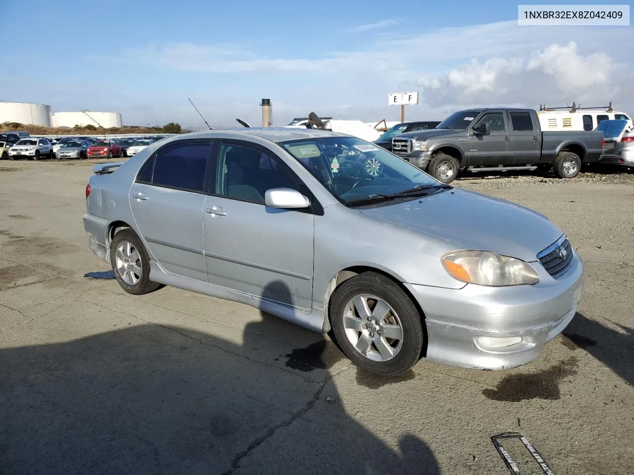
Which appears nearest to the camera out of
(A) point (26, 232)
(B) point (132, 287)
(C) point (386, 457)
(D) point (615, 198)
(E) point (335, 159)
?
(C) point (386, 457)

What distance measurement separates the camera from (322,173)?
13.3 ft

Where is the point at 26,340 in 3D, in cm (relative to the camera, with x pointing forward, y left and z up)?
(423, 240, -85)

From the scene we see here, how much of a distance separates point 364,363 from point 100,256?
11.2 feet

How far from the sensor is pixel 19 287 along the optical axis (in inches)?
221

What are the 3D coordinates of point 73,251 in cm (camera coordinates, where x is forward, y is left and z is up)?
(731, 347, -19)

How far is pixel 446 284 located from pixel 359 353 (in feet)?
2.76

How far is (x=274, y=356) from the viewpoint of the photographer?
3.88 m

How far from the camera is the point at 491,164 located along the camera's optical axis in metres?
13.9

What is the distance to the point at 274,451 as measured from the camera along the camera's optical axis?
2.76m

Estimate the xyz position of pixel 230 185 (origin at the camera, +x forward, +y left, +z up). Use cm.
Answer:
(436, 74, 44)

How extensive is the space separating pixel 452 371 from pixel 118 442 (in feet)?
7.29

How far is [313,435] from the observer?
2.90 m

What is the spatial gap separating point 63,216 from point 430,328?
913 centimetres

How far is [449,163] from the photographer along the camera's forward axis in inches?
523

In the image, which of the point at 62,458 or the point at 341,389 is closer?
the point at 62,458

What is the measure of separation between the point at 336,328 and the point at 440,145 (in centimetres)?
1029

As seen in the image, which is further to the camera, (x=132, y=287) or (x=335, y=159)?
(x=132, y=287)

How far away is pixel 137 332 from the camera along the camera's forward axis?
14.3 ft

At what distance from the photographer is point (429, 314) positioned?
3256 mm

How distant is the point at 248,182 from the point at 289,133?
2.22ft

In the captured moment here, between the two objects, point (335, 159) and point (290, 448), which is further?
point (335, 159)

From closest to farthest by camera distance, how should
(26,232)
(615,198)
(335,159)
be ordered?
(335,159) → (26,232) → (615,198)
